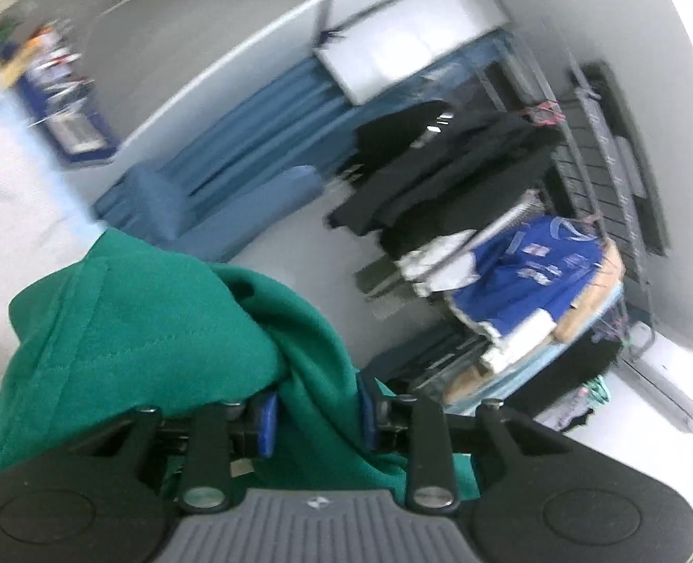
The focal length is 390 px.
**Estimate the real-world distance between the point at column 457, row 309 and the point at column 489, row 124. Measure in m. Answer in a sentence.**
My estimate is 0.75 m.

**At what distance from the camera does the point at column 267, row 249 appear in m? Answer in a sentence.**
The point at column 267, row 249 sits about 2.25 m away.

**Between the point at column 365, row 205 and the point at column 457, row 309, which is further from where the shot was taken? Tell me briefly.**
the point at column 457, row 309

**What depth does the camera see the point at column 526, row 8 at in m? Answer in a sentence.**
It's roughly 1.63 m from the lens.

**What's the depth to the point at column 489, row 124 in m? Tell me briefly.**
About 1.25 m from the camera.

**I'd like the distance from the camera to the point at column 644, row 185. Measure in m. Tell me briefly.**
Roughly 1.56 m.

